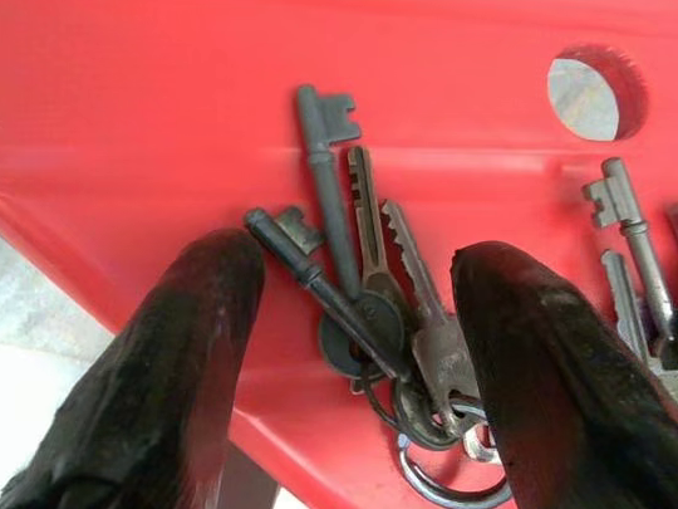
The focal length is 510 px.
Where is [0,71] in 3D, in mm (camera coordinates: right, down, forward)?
(-70, -38, 102)

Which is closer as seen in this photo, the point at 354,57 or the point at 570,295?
the point at 570,295

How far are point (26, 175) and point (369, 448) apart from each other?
90 millimetres

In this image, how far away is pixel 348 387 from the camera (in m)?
0.11

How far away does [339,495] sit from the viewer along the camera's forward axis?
10.6 centimetres

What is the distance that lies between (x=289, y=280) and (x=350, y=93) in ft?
0.15

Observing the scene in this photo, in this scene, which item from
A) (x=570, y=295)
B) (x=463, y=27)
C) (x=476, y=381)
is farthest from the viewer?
(x=463, y=27)

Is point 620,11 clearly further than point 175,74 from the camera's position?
Yes

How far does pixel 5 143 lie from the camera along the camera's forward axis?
3.96 inches

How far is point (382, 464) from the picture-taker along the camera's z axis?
0.11m

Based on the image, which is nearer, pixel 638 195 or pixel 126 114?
pixel 126 114

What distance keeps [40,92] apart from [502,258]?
0.10 metres

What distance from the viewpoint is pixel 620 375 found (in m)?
0.06

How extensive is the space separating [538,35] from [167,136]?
10.0cm

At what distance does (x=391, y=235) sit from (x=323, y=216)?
0.057 ft

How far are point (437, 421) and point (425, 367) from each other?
12 millimetres

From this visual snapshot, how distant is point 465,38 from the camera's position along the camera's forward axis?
12.9cm

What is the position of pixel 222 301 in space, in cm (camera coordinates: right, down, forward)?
(-1.7, 0.7, 7.5)

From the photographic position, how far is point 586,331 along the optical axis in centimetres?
6.5

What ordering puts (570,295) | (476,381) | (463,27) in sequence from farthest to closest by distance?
(463,27) > (476,381) > (570,295)

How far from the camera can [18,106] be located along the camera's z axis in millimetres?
102

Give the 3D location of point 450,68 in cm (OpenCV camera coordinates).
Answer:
(2.8, -4.7, 12.7)

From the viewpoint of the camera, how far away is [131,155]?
106 millimetres
